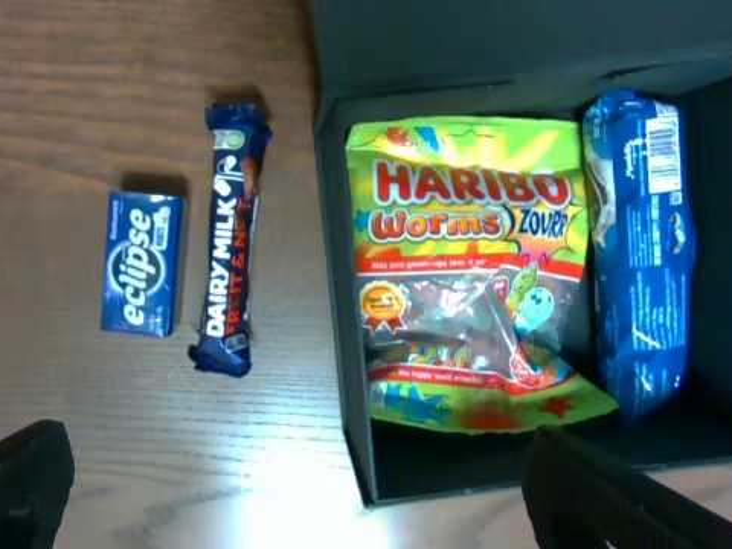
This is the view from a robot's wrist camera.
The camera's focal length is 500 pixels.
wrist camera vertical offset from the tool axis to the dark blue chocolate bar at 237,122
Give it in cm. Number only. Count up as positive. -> 3.0
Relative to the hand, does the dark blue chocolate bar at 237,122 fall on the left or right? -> left
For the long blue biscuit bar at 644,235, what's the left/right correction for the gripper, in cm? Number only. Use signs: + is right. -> 17.8
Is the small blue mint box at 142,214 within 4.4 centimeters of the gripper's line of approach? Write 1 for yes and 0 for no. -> 0
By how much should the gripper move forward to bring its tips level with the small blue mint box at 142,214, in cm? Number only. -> 17.8
